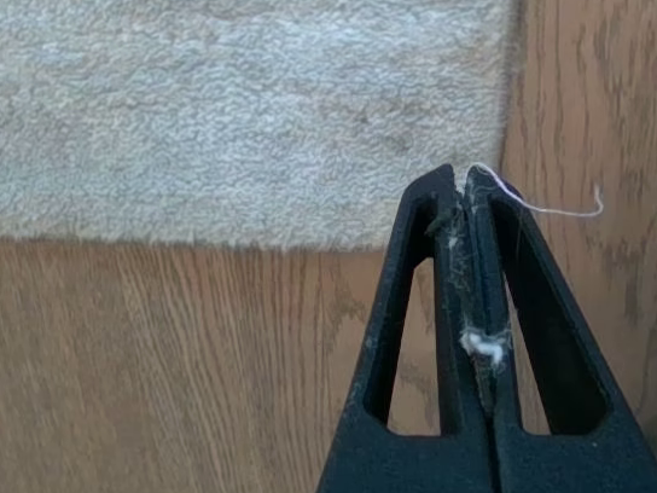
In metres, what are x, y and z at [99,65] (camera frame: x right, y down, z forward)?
(-0.123, -0.098, 0.437)

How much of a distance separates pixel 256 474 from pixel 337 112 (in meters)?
0.29

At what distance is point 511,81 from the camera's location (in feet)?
1.39

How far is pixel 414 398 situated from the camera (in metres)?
0.53

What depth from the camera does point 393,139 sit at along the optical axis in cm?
42.3

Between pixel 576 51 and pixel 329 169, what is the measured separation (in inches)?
5.87

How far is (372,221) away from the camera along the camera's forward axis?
44.1cm

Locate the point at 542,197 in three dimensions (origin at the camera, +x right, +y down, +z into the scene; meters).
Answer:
(0.128, -0.029, 0.453)

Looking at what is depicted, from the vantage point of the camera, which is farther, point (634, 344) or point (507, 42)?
point (634, 344)

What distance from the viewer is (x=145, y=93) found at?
0.44 meters

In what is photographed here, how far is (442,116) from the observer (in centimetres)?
41.7

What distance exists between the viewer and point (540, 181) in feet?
1.47

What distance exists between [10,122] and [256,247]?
15.7 cm

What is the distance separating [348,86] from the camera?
416mm

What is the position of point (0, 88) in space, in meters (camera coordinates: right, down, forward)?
(-0.182, -0.088, 0.453)

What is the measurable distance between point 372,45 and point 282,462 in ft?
1.03

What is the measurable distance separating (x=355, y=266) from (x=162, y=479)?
23.7cm

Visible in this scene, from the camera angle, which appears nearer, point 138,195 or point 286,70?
point 286,70

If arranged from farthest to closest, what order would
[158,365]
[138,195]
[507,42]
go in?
1. [158,365]
2. [138,195]
3. [507,42]

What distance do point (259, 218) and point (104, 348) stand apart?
16.7 centimetres

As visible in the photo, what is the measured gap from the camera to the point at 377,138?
0.42 meters

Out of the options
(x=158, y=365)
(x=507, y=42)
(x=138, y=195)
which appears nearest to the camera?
(x=507, y=42)

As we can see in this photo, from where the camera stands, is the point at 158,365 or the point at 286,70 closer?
the point at 286,70
